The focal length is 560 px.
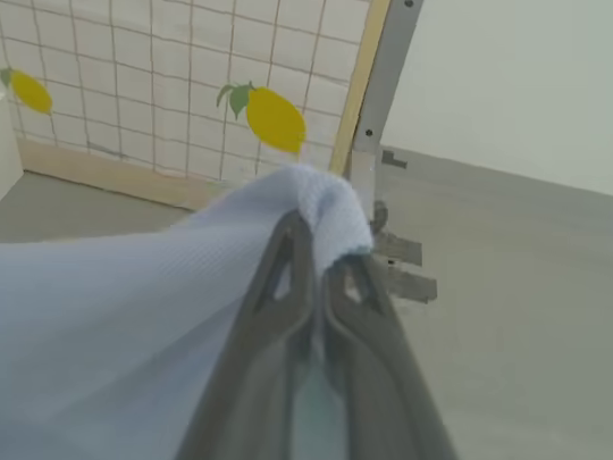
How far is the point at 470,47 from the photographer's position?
79.1cm

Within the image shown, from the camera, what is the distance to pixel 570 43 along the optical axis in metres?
0.763

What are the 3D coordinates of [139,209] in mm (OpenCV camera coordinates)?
(-252, -32, 846)

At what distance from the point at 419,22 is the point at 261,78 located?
10.46 inches

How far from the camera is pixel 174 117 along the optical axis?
2.400 ft

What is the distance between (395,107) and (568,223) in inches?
15.19

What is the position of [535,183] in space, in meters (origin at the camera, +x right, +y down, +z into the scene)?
(0.391, -0.080, 0.956)

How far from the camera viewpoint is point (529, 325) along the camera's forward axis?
853 mm

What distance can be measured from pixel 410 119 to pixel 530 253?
0.308 m

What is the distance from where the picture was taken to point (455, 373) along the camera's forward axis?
0.785 m

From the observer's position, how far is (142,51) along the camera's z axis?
0.669m

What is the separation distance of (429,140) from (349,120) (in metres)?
0.269

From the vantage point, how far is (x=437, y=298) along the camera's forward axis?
858 mm

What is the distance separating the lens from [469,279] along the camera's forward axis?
896 millimetres

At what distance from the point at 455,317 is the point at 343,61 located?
420mm

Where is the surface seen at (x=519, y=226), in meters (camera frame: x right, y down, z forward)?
(0.377, -0.007, 0.996)

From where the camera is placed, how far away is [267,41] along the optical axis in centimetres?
63.3
